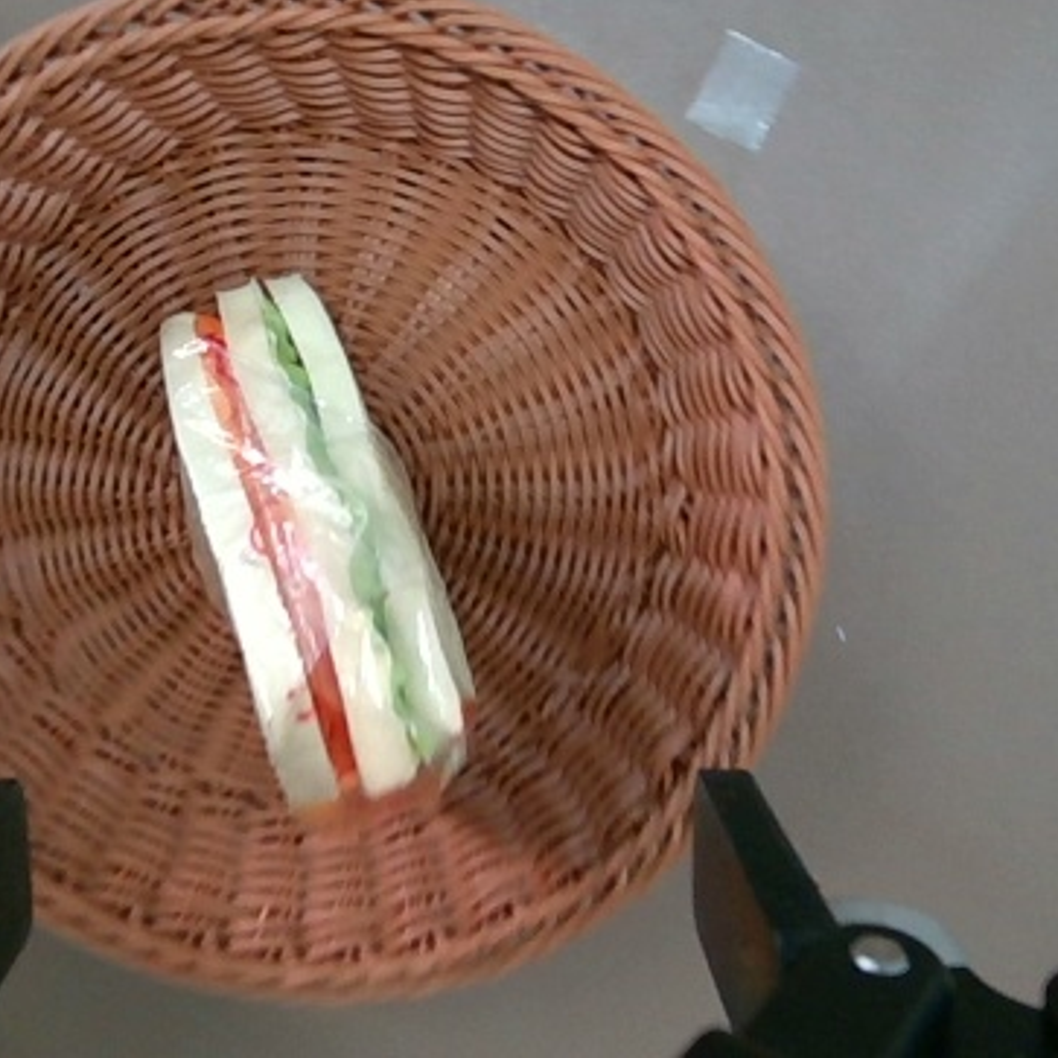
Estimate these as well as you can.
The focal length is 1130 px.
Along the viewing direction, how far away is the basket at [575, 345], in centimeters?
35.2cm.
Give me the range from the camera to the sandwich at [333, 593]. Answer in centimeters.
27.1cm from the camera.
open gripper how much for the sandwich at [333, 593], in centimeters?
5.1cm or so.
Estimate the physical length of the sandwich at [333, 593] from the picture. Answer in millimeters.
138mm, roughly.
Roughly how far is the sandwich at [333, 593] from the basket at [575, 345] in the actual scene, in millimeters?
About 122mm apart.
